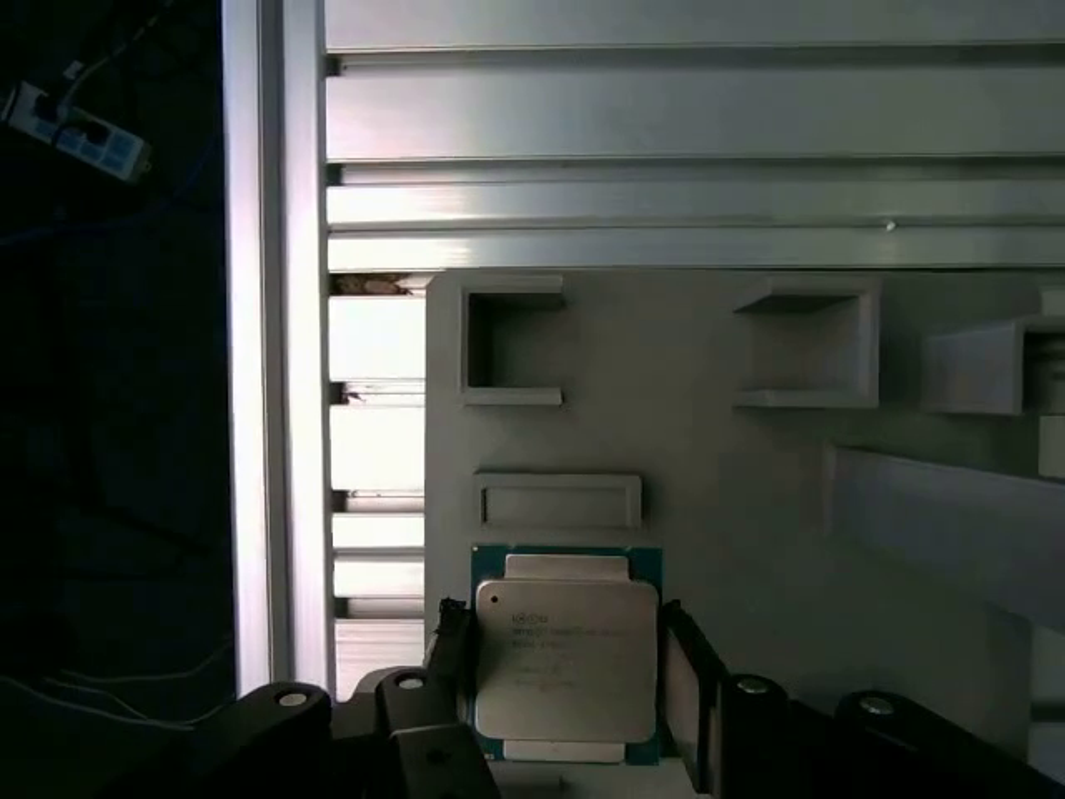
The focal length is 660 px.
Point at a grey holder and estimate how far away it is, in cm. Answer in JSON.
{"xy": [811, 323], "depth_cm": 22.7}
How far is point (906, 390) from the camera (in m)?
0.230
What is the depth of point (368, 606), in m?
0.244
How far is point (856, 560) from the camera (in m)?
0.232
